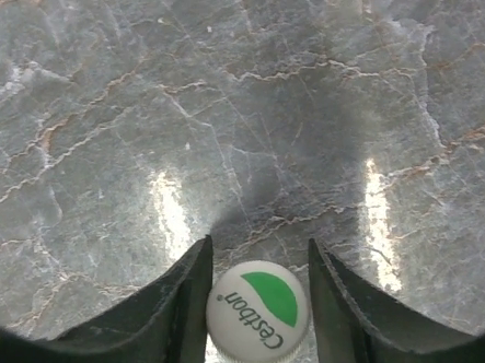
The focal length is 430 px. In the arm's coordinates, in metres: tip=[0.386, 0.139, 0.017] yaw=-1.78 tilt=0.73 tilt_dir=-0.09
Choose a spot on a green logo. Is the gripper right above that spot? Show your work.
Green logo: at (277, 296)
Spot straight below the gripper: (261, 250)
Gap right in the picture ~ 0.008 m
Gap up in the picture ~ -0.008 m
Picture right, in the arm's axes = (cos(yaw), sin(yaw)) = (cos(-1.78), sin(-1.78)) = (-0.208, -0.978)
Picture up, in the arm's axes = (-sin(yaw), cos(yaw)) = (0.978, -0.208)
Move = gap right * picture right + gap up * picture up = 0.008 * (-0.208, -0.978) + (-0.008) * (0.978, -0.208) = (-0.009, -0.006) m
Goal = tip + move = (0.386, 0.139) + (-0.009, -0.006) = (0.377, 0.133) m
Distance to move = sqrt((-0.009)**2 + (-0.006)**2) = 0.011 m
Lined up (within 0.02 m)? 0.011 < 0.02, so yes
